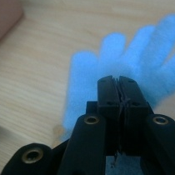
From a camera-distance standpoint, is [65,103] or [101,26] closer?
[65,103]

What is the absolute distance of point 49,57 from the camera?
0.862 ft

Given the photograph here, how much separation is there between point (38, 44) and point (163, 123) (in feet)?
0.82

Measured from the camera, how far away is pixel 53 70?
0.25 metres

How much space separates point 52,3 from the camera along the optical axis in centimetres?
33.8

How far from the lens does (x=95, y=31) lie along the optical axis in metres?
0.27

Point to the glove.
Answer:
(146, 50)

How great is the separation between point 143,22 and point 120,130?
228 millimetres

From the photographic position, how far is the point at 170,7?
271 millimetres

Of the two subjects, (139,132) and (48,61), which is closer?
(139,132)

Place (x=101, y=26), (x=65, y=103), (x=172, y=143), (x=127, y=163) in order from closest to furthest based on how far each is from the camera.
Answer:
(x=172, y=143)
(x=127, y=163)
(x=65, y=103)
(x=101, y=26)

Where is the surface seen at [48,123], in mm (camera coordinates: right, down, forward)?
(-43, 41, 207)

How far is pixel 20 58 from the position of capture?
272 mm

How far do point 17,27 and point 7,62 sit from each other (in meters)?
0.08

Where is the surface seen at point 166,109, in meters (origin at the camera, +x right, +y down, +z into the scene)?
(0.083, 0.023, 0.188)

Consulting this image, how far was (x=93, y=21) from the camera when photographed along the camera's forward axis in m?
0.29

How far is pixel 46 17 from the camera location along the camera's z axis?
31.7 centimetres

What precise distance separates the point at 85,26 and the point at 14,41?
11.7cm
